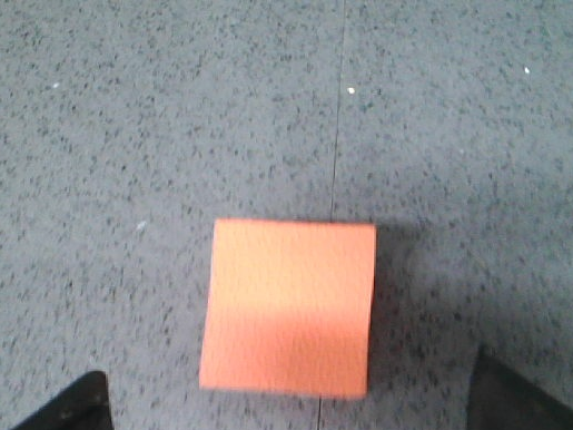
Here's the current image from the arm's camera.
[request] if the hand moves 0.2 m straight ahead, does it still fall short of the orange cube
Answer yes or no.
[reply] no
